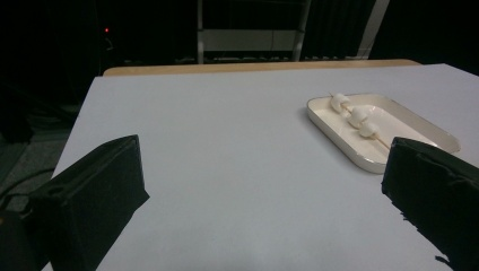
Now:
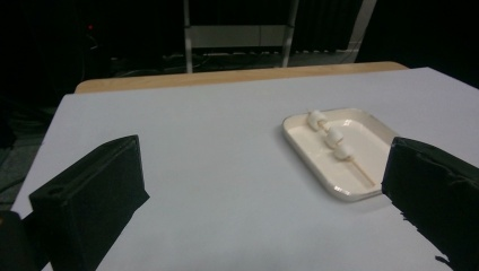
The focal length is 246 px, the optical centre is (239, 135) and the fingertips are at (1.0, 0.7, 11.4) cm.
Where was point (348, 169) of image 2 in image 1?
[373, 146]
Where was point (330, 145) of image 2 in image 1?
[354, 124]
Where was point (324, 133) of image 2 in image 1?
[348, 114]
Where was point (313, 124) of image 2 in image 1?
[336, 107]
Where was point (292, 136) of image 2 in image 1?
[317, 115]
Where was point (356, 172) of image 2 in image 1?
[382, 148]
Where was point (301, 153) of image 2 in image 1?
[327, 129]
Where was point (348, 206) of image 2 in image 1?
[377, 177]
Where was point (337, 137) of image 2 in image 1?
[361, 116]
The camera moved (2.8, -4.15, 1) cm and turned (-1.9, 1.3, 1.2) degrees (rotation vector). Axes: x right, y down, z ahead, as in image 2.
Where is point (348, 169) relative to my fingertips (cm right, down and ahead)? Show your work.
Match in image 1: (373, 146)
Lens distortion: small
Without the rotation = (373, 146) rotated by (1.9, -1.3, -1.2) degrees = (366, 135)
Shift in y = 135 - 169 = -34 px
Pixels from centre = 135 - 135 = 0 px
Depth = (focal length * move down - pixels from centre * move ahead) / shift = (246 * (-4.15) - 0 * 1) / (-34) = (-1020.9 - 0) / (-34) = -1020.9 / (-34) = 30.0 cm
Right of the camera = (x - centre x) * depth / focal length = (348 - 239) * 30.0 / 246 = 13.3 cm
Down from the camera = (y - centre y) * depth / focal length = (169 - 135) * 30.0 / 246 = 4.1 cm
Offset = (right, down, depth) - fingertips = (13.3, 4.1, 30.0) - (1.0, 0.7, 11.4) = (12.3, 3.4, 18.6) cm
Would the fingertips close on that exact spot? no
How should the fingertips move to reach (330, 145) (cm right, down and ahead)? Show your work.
Match in image 1: (354, 124)
Lens distortion: small
Without the rotation = (354, 124) rotated by (1.9, -1.3, -1.2) degrees = (347, 114)
Shift in y = 114 - 145 = -31 px
Pixels from centre = 114 - 135 = -21 px
Depth = (focal length * move down - pixels from centre * move ahead) / shift = (246 * (-4.15) - (-21) * 1) / (-31) = (-1020.9 - (-21)) / (-31) = -999.9 / (-31) = 32.3 cm
Right of the camera = (x - centre x) * depth / focal length = (330 - 239) * 32.3 / 246 = 11.9 cm
Down from the camera = (y - centre y) * depth / focal length = (145 - 135) * 32.3 / 246 = 1.3 cm
Offset = (right, down, depth) - fingertips = (11.9, 1.3, 32.3) - (1.0, 0.7, 11.4) = (10.9, 0.6, 20.9) cm
Would the fingertips close on that exact spot? no
